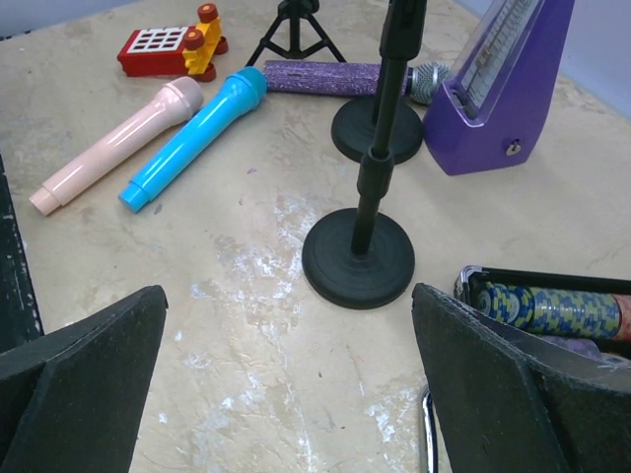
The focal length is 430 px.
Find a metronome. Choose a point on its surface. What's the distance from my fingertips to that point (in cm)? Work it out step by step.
Where the fingertips would meet: pixel (285, 318), depth ≈ 14.8 cm
Metronome: pixel (496, 89), depth ≈ 41.2 cm
Forward = object depth - fingertip depth = 41.2 - 14.8 = 26.4 cm
Right of the fingertips ≈ 20.1 cm
Down from the fingertips ≈ -17.5 cm
Distance = √(forward² + right² + down²) = √(26.4² + 20.1² + (-17.5)²) = 37.5 cm
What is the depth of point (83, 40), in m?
0.645
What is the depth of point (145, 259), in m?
0.430
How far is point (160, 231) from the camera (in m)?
0.450
